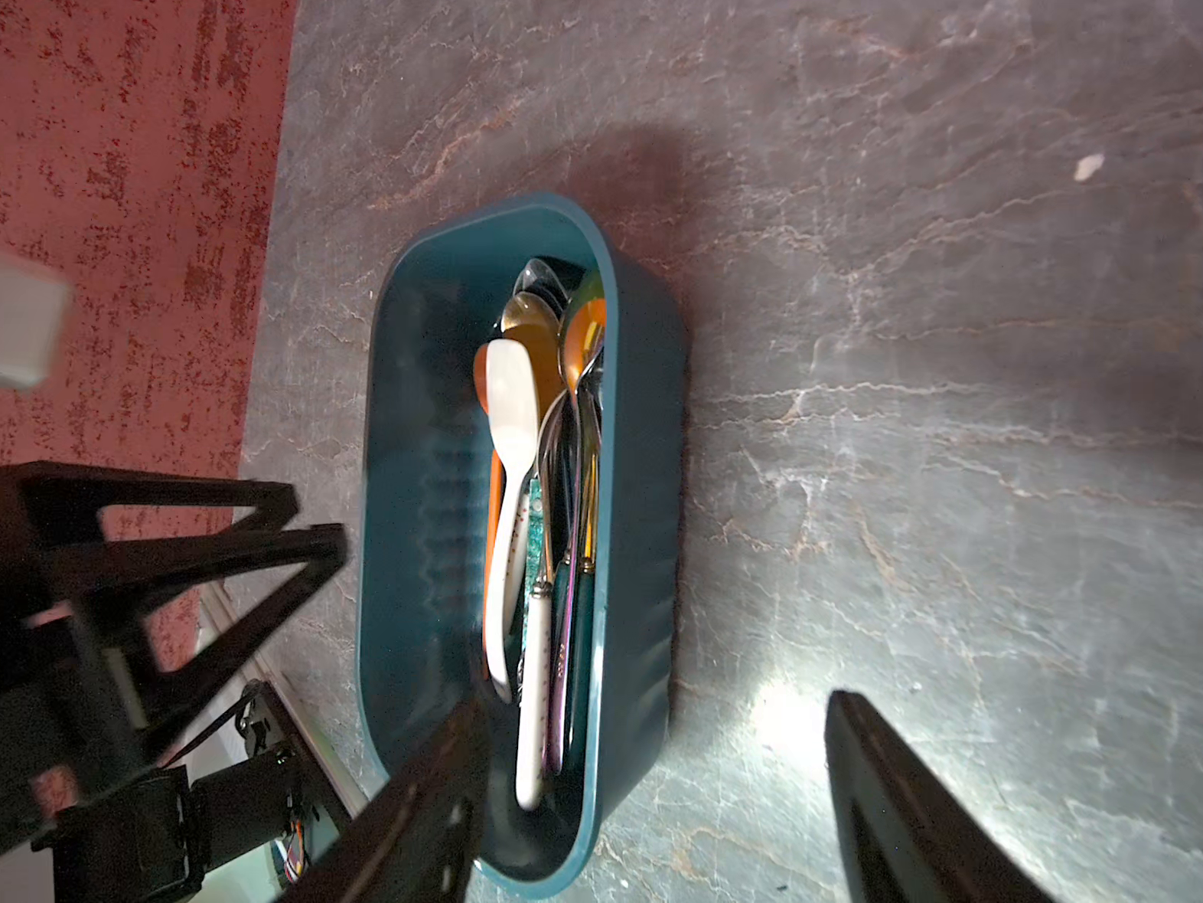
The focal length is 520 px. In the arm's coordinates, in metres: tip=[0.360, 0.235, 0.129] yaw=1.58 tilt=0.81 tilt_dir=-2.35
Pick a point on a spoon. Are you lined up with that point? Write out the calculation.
Spoon: at (509, 364)
Where the gripper would land if lowered straight down: (846, 606)
Error right in the picture ~ -0.146 m
Error up in the picture ~ 0.093 m
Picture right, in the arm's axes = (cos(yaw), sin(yaw)) = (cos(1.58), sin(1.58)) = (-0.009, 1.000)
Picture up, in the arm's axes = (-sin(yaw), cos(yaw)) = (-1.000, -0.009)
Move = error right * picture right + error up * picture up = -0.146 * (-0.009, 1.000) + 0.093 * (-1.000, -0.009) = (-0.092, -0.147) m
Target = tip + move = (0.360, 0.235) + (-0.092, -0.147) = (0.268, 0.088) m
Distance to move = sqrt((-0.092)**2 + (-0.147)**2) = 0.173 m
Lined up (within 0.02 m)? 0.173 >= 0.02, so no
